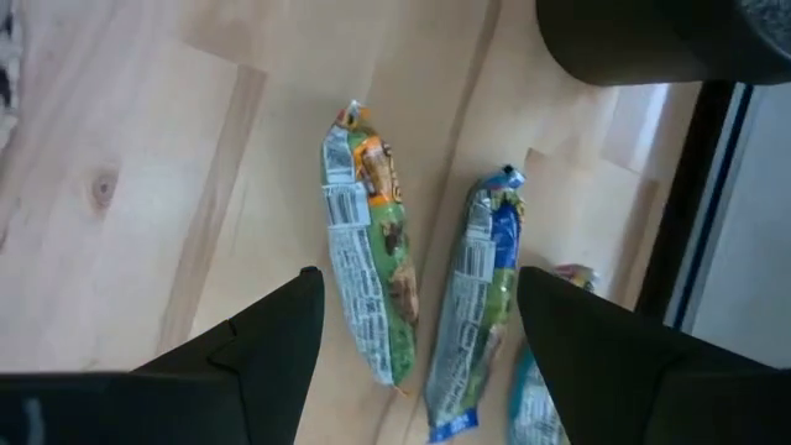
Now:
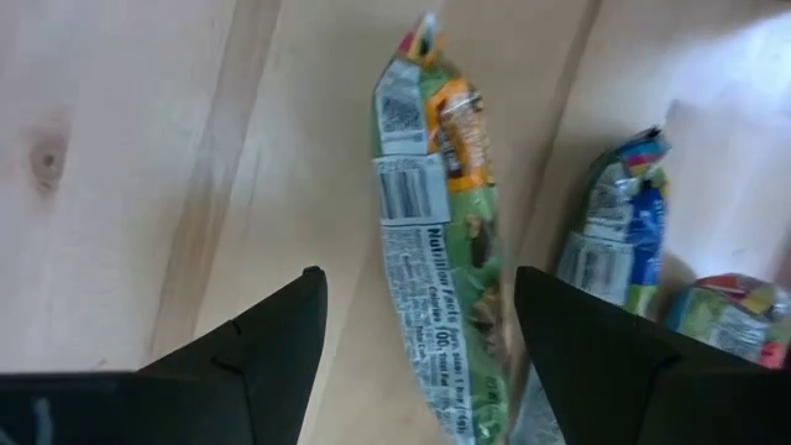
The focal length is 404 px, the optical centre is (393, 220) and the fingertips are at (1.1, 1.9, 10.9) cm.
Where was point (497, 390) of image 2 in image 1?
[406, 339]
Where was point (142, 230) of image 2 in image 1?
[164, 236]
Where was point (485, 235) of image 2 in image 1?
[394, 234]
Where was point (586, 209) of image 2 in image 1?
[467, 218]
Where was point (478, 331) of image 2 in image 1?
[392, 300]
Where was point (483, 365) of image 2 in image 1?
[397, 322]
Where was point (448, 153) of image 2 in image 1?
[368, 182]
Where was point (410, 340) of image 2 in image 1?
[349, 308]
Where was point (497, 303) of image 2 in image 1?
[403, 279]
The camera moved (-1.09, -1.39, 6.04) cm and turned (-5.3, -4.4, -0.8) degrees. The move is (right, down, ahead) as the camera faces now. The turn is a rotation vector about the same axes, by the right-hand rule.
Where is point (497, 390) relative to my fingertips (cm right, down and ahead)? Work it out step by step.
Same point in image 1: (406, 339)
Lens distortion: small
Corrected for the turn = (406, 339) rotated by (5.3, 4.4, 0.8) degrees = (435, 300)
Parallax in y = 300 − 390 = -90 px
Pixels from centre = 300 − 220 = 80 px
Depth = (focal length × move down − pixels from centre × move ahead) / parallax = (404 × (-1.39) − 80 × 6.04) / (-90) = (-561.56 − 483.2) / (-90) = -1044.76 / (-90) = 11.6 cm
Right of the camera = (x − centre x) × depth / focal length = (497 − 393) × 11.6 / 404 = 3.0 cm
Down from the camera = (y − centre y) × depth / focal length = (390 − 220) × 11.6 / 404 = 4.9 cm
Offset = (right, down, depth) − fingertips = (3.0, 4.9, 11.6) − (1.1, 1.9, 10.9) = (1.9, 3.0, 0.7) cm
Between the fingers? no
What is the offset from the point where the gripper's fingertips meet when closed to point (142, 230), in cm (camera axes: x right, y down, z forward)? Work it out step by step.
Same point in image 1: (164, 236)
Lens distortion: small
Corrected for the turn = (164, 236) rotated by (5.3, 4.4, 0.8) degrees = (203, 196)
Parallax in x = 203 − 142 = 61 px
Pixels from centre = 203 − 393 = -190 px
Depth = (focal length × move right − pixels from centre × move ahead) / parallax = (404 × (-1.09) − (-190) × 6.04) / 61 = (-440.36 − (-1147.6)) / 61 = 707.24 / 61 = 11.6 cm
Right of the camera = (x − centre x) × depth / focal length = (142 − 393) × 11.6 / 404 = -7.2 cm
Down from the camera = (y − centre y) × depth / focal length = (230 − 220) × 11.6 / 404 = 0.3 cm
Offset = (right, down, depth) − fingertips = (-7.2, 0.3, 11.6) − (1.1, 1.9, 10.9) = (-8.3, -1.6, 0.7) cm
Between the fingers? no
